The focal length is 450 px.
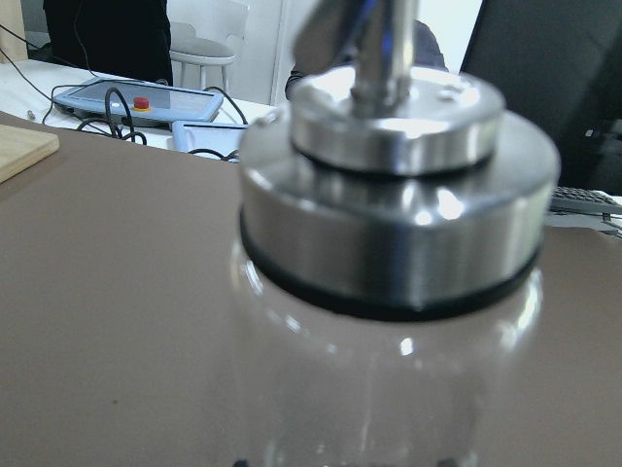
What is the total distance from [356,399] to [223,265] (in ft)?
0.527

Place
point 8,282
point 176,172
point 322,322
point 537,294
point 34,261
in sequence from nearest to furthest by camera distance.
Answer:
point 322,322, point 8,282, point 34,261, point 537,294, point 176,172

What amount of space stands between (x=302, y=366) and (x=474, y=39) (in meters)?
0.396

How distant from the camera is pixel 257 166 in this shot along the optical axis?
1.130 feet

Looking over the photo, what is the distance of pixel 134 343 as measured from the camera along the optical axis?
263 mm

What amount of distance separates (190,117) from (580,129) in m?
0.668

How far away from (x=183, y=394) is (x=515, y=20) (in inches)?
18.31

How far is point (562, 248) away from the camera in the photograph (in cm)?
47.6

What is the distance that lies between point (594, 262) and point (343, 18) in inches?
14.27

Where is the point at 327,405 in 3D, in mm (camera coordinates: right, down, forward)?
(8, 88, 228)

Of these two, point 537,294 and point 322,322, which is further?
point 537,294

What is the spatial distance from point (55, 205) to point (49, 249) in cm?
6.8

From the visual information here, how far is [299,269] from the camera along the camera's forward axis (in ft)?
0.936

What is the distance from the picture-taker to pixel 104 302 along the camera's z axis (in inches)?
11.41

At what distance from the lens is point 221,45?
209.9 centimetres

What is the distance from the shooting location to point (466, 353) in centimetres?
28.2

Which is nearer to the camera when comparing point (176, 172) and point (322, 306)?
point (322, 306)

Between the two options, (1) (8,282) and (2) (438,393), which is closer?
(2) (438,393)

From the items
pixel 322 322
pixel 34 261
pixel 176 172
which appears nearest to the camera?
pixel 322 322

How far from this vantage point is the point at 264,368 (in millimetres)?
257

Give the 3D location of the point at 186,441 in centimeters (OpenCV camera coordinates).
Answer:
(-6.1, 10.0, 21.6)

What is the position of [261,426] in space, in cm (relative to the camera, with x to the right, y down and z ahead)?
(-2.5, 9.8, 22.8)

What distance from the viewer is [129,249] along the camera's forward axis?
0.344 meters
